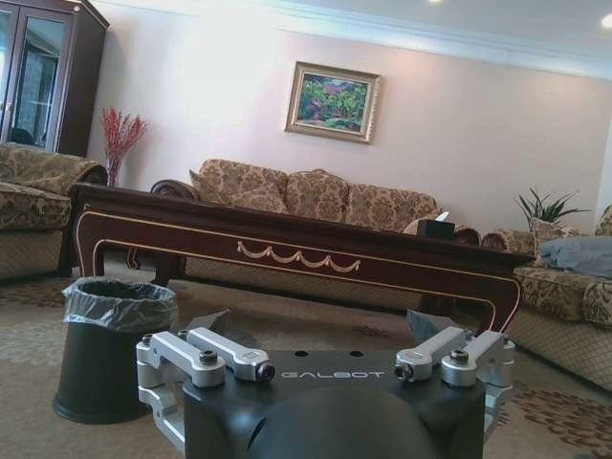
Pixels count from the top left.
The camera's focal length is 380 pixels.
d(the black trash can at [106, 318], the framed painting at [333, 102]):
310 cm
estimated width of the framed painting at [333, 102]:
78 cm
